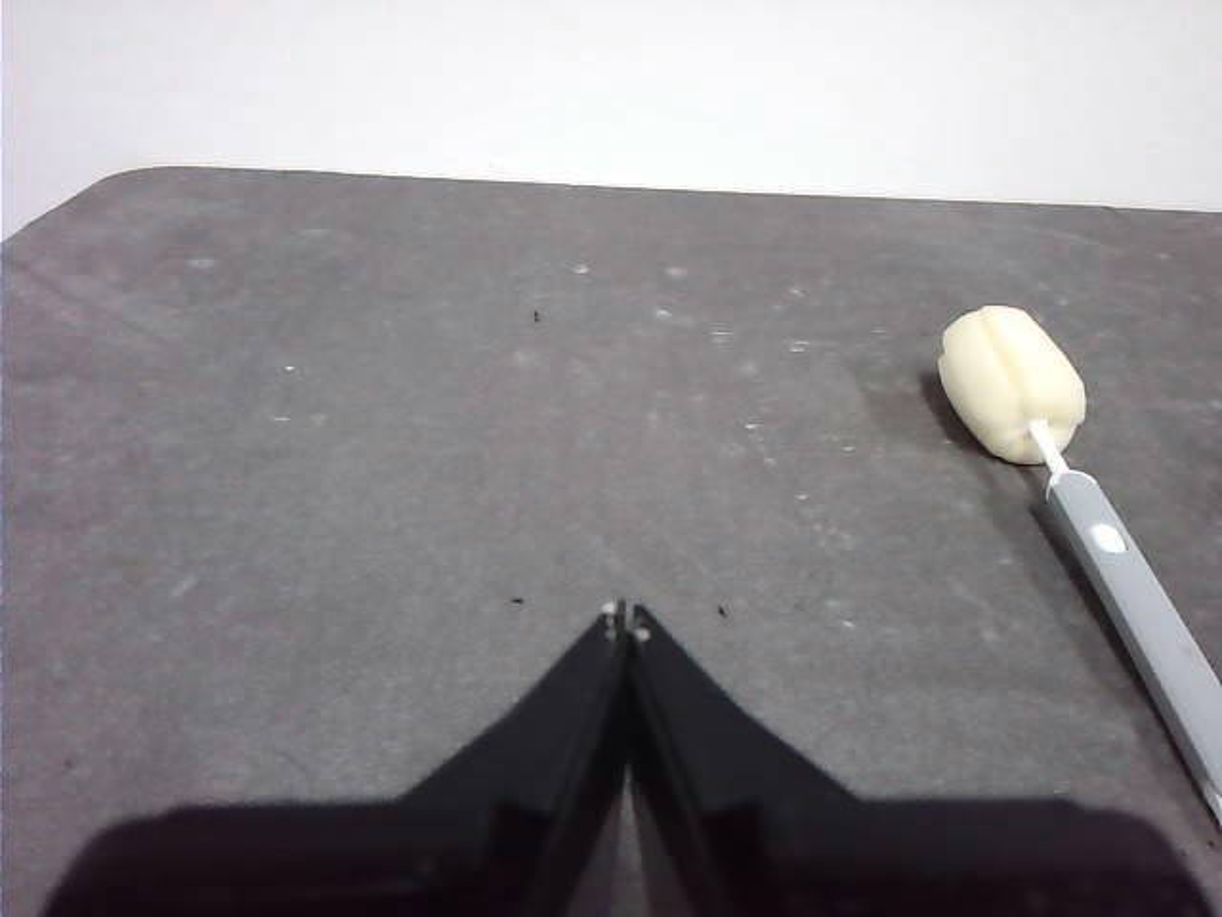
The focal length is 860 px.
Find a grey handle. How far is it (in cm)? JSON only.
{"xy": [1177, 673], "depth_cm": 27.6}
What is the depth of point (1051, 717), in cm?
27.6
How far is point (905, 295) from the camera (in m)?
0.566
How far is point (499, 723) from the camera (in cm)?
9.4
